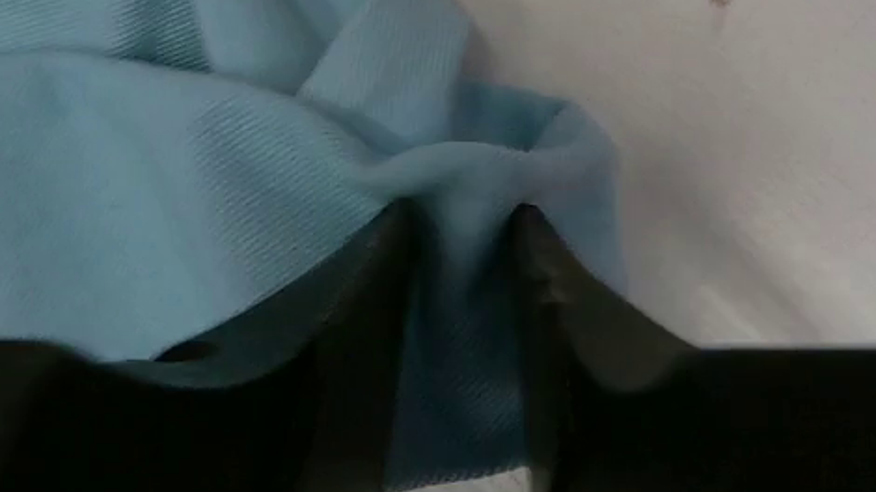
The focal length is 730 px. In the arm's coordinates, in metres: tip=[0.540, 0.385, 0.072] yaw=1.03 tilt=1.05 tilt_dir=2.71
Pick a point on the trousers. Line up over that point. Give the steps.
Trousers: at (118, 110)
Where the gripper would land: (461, 222)
Offset right in the image ≈ -0.080 m
Offset up in the image ≈ 0.025 m
Image right, in the arm's axes = (cos(yaw), sin(yaw)) = (cos(1.03), sin(1.03)) = (0.515, 0.857)
Image up, in the arm's axes = (-sin(yaw), cos(yaw)) = (-0.857, 0.515)
Move = offset right · image right + offset up · image up = -0.080 · (0.515, 0.857) + 0.025 · (-0.857, 0.515) = (-0.063, -0.056) m
Goal = tip + move = (0.540, 0.385) + (-0.063, -0.056) = (0.477, 0.329) m
Length of the move = √((-0.063)² + (-0.056)²) = 0.084 m
Lined up before moving (within 0.02 m)? 0.084 ≥ 0.02, so no
